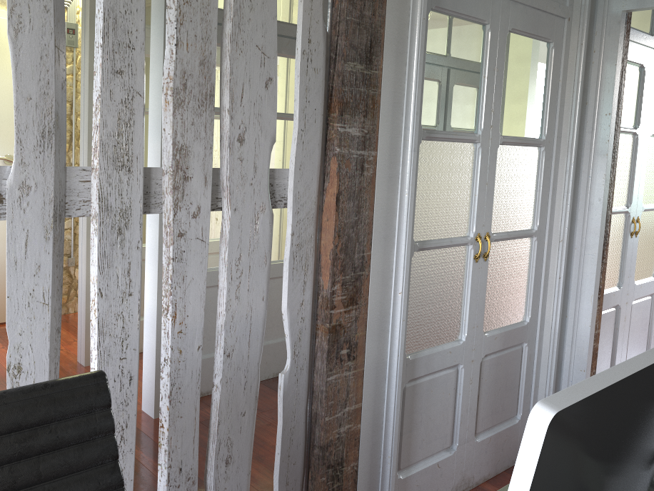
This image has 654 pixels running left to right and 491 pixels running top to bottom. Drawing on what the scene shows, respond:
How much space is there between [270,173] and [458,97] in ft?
3.06

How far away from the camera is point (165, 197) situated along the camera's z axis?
1616 mm

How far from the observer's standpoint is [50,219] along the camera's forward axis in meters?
1.42

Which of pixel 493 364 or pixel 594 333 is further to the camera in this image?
pixel 594 333

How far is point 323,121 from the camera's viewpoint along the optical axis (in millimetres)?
1930

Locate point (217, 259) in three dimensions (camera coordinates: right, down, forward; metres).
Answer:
(-0.80, 0.10, 4.61)

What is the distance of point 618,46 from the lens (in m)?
2.85

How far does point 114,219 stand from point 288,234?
1.84 feet

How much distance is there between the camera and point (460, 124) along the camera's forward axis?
7.98 ft

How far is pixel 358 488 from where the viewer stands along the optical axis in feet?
7.37

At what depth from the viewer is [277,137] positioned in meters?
4.99

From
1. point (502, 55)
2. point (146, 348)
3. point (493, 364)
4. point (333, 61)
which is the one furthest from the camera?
point (146, 348)

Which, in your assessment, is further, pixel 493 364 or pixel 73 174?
pixel 493 364

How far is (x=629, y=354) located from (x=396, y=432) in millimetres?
2250

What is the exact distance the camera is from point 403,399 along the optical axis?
8.02ft

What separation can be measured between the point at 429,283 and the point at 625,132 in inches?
68.8

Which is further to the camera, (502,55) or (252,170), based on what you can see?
(502,55)

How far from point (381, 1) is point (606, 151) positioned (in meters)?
1.52

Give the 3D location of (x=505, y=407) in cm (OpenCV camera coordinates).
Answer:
(82, 74, 298)

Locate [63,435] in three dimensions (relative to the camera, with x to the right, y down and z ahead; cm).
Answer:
(-48, 34, 116)

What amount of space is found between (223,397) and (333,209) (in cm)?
65

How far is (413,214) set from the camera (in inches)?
90.4

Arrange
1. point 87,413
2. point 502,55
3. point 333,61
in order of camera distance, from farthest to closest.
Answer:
point 502,55 > point 333,61 > point 87,413
